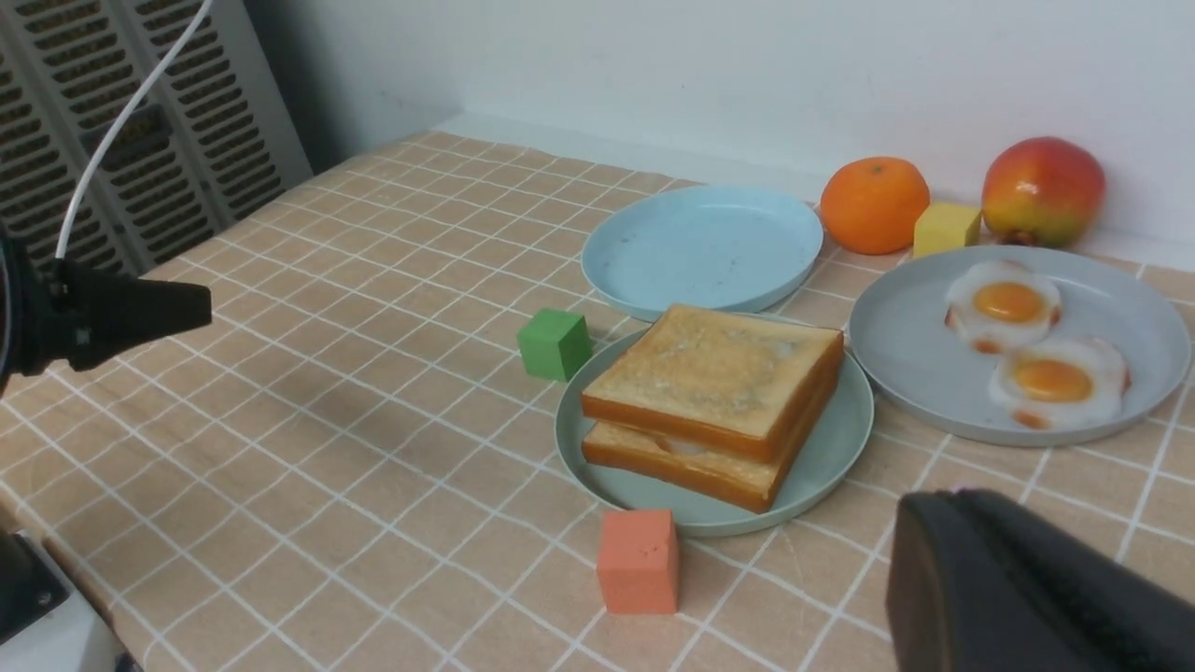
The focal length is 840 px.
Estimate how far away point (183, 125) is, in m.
1.070
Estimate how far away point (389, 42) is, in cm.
103.9
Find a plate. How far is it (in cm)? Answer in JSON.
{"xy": [711, 245], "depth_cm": 67.9}
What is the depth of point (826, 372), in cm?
49.4
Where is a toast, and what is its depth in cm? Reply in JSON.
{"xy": [711, 384], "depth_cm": 47.5}
